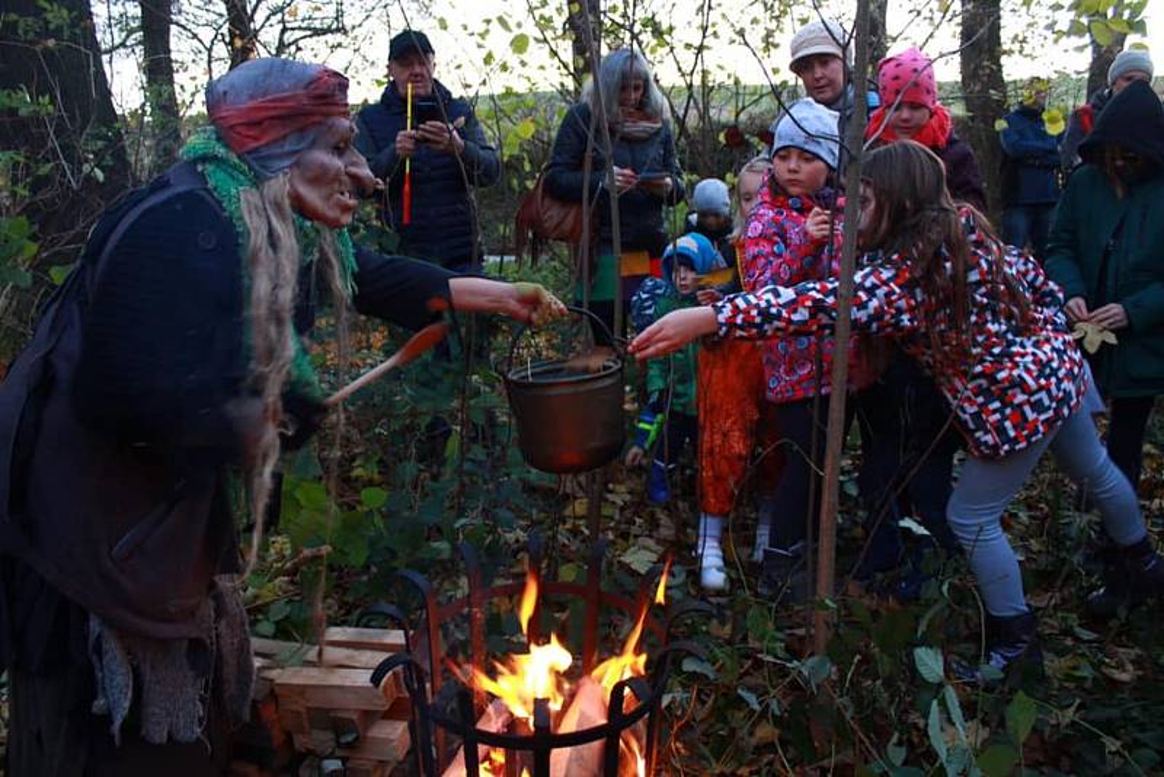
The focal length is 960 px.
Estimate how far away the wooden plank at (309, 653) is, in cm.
255.7
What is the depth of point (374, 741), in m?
2.402
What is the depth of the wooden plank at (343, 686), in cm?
239.3
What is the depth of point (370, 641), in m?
2.625
